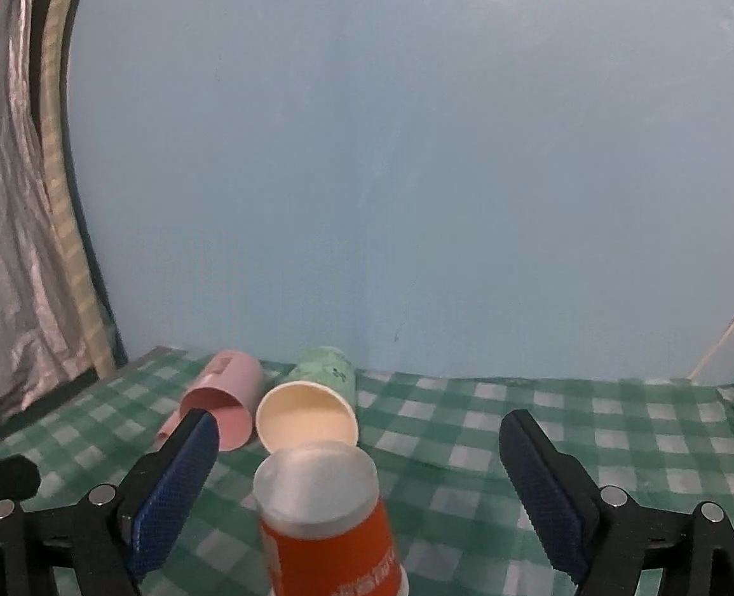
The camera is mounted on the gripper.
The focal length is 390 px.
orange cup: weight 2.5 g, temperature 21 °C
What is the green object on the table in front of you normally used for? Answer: It is normally used for holding drinks.
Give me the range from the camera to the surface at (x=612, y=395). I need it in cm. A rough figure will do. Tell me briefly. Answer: Somewhere near 46 centimetres.
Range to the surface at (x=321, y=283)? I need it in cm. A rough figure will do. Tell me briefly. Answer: That's 53 centimetres.
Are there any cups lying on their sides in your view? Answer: Yes, there are cups lying on their sides.
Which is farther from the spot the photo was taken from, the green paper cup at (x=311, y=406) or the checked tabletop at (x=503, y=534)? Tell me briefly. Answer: The green paper cup, I'd say.
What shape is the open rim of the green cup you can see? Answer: Round, like a circle.
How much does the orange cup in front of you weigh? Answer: The orange cup weighs 2.5 g.
